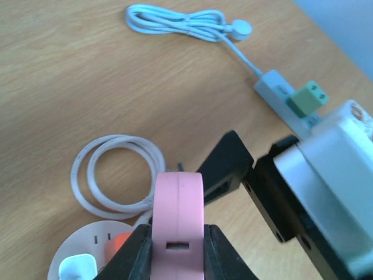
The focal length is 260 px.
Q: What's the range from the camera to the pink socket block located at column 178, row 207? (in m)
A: Looks like 0.085 meters.
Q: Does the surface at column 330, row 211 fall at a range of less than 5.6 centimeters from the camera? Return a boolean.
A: false
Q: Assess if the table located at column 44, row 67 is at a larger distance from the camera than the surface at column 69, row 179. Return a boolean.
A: true
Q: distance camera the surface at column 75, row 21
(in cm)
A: Roughly 37.7 centimeters.
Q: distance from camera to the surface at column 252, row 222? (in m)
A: 0.352 meters, roughly.
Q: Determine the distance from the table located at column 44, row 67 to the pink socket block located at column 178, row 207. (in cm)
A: They're about 32.6 centimeters apart.
